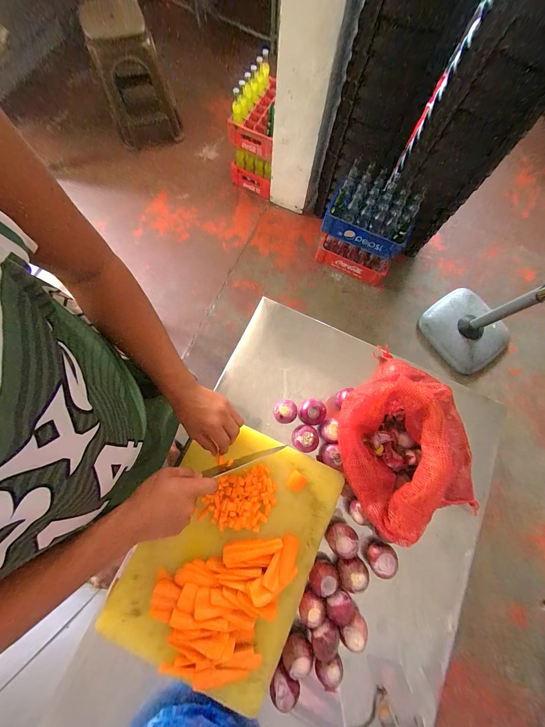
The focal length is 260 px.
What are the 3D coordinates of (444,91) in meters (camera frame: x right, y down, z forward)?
(0.609, -0.965, 0.920)

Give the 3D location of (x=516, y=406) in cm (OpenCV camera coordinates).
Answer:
(131.7, 23.0, 139.9)

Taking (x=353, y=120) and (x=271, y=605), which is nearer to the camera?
(x=271, y=605)

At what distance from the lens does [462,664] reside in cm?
114.8

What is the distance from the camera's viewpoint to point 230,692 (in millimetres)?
416

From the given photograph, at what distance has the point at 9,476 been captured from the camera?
190 mm

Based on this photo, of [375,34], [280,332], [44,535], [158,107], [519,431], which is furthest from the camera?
[158,107]

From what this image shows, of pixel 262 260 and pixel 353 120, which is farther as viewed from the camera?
pixel 262 260

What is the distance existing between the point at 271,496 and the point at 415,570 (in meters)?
0.305

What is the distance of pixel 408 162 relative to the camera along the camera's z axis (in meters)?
1.069

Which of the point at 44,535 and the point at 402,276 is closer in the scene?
the point at 44,535

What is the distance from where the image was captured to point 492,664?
3.642 feet

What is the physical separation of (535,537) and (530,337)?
39.45 inches

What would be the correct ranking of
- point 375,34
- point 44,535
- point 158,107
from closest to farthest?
1. point 44,535
2. point 375,34
3. point 158,107

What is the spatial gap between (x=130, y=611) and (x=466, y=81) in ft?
5.397

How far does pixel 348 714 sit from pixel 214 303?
55.63 inches

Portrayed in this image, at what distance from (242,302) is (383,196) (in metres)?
0.816

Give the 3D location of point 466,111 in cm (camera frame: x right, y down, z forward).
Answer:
(68.7, -88.9, 91.8)

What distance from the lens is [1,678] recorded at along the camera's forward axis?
2.245 feet

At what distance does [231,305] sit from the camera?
143.8 centimetres

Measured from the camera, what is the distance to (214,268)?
152.1cm

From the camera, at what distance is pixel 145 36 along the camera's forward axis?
4.350ft

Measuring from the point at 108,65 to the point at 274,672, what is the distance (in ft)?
8.384
